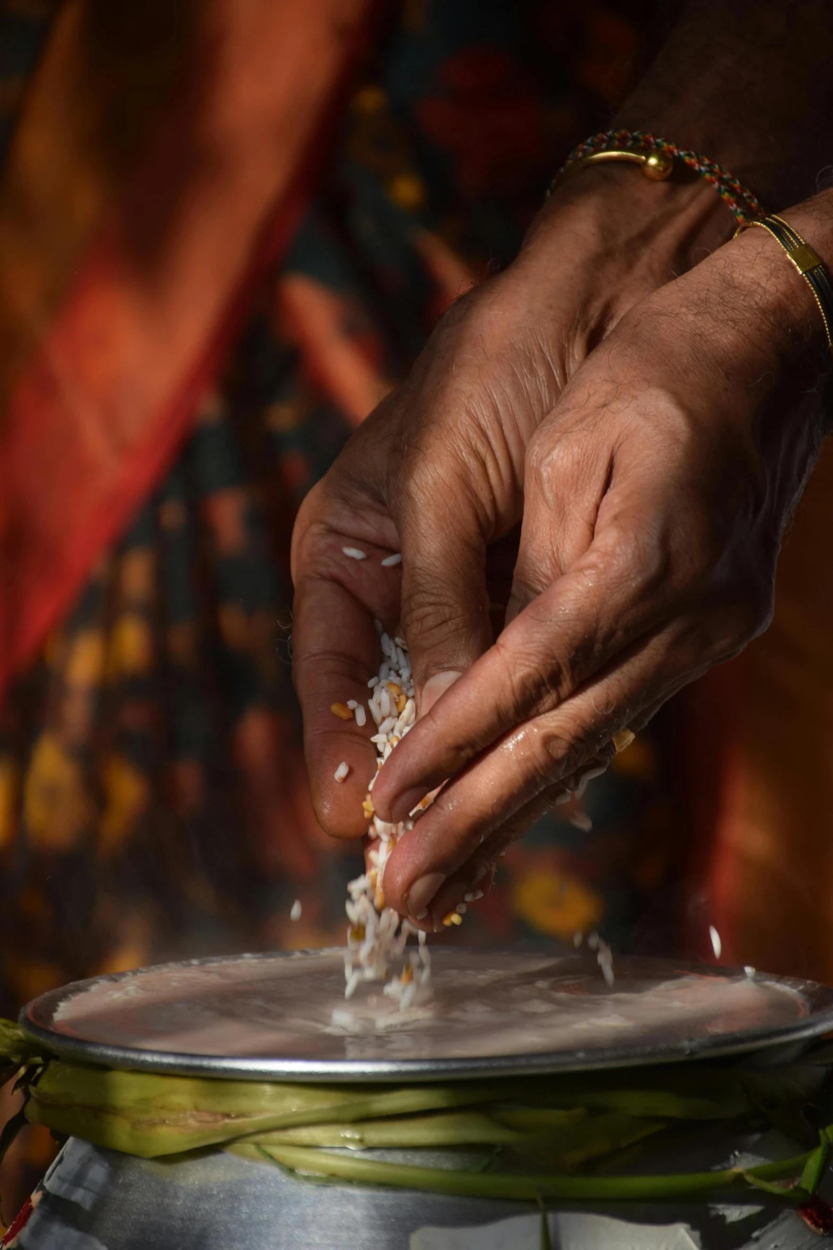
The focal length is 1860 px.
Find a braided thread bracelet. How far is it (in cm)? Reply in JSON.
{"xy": [659, 165], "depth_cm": 46.9}
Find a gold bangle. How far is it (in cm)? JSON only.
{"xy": [632, 156], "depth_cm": 47.2}
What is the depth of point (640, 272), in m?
0.462
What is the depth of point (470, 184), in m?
0.506
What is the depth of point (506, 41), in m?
0.499
